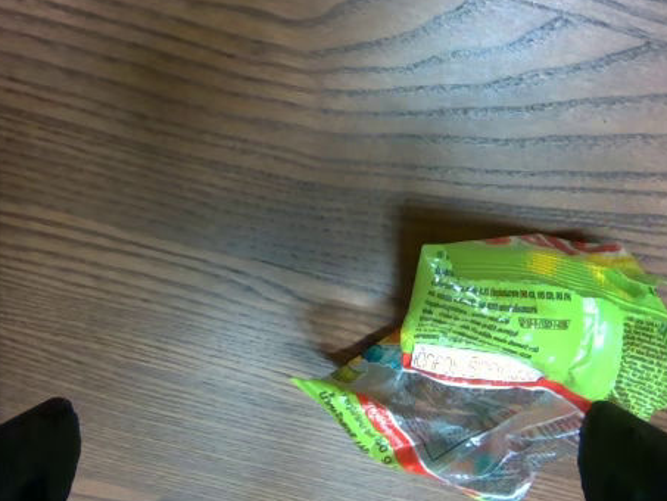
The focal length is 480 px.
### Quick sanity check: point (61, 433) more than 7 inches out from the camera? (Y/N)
N

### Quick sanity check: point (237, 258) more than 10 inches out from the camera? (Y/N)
N

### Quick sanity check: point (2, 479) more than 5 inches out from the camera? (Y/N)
N

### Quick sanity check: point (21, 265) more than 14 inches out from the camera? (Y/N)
N

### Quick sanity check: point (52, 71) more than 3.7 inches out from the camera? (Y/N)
Y

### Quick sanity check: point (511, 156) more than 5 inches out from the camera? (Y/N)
Y

